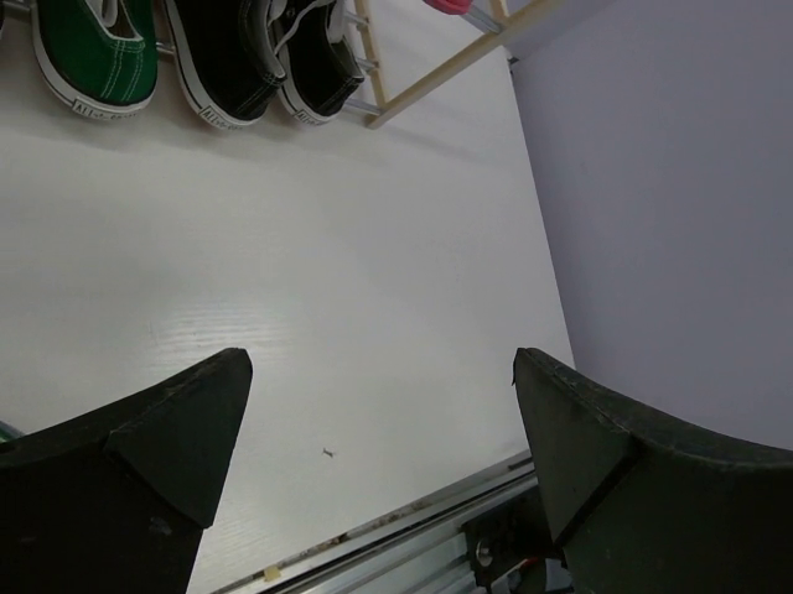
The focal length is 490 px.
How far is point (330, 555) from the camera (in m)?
0.420
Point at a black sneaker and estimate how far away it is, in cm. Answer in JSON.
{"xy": [232, 74], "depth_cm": 35.1}
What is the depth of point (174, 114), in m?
0.398
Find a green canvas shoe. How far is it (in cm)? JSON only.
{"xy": [94, 46], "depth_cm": 27.4}
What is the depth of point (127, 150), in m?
0.363
